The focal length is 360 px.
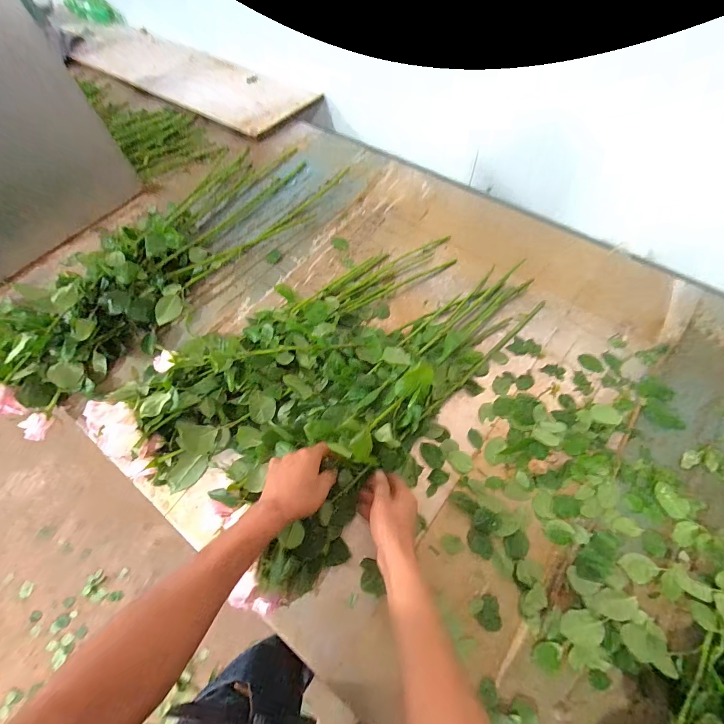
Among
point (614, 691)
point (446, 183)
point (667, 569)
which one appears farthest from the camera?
point (446, 183)

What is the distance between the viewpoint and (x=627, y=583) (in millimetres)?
511

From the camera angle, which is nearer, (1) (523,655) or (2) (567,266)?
(1) (523,655)

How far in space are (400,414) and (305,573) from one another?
0.271 m

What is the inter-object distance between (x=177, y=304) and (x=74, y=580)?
3.724ft

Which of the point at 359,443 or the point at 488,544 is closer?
the point at 359,443

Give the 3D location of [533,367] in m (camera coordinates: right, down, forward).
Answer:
(0.327, 0.010, 0.680)

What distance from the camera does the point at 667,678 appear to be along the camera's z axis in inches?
17.77

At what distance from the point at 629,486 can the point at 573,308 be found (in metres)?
0.356

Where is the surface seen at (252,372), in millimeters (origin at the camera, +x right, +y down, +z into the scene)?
(-198, 18, 643)

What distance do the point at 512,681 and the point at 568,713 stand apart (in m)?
0.073

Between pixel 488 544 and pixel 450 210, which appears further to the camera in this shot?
pixel 450 210

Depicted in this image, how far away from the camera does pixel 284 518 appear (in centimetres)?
41.8

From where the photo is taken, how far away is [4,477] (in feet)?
4.412

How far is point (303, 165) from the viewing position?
96.0 cm

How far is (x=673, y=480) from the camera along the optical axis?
0.577 m

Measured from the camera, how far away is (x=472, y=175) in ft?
3.301

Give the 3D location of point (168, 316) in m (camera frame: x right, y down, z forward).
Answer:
(-0.396, -0.092, 0.725)

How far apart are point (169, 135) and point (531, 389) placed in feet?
3.709

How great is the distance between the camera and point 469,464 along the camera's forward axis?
599 mm

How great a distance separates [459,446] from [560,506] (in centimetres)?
17.5

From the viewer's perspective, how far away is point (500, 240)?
0.827 m

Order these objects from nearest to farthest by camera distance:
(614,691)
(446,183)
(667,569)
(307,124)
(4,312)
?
(614,691) → (667,569) → (4,312) → (446,183) → (307,124)
